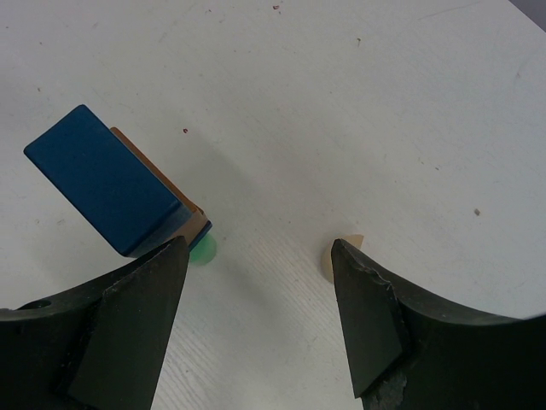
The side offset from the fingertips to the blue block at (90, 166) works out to 0.065m left.
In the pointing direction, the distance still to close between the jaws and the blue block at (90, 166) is 0.012m.
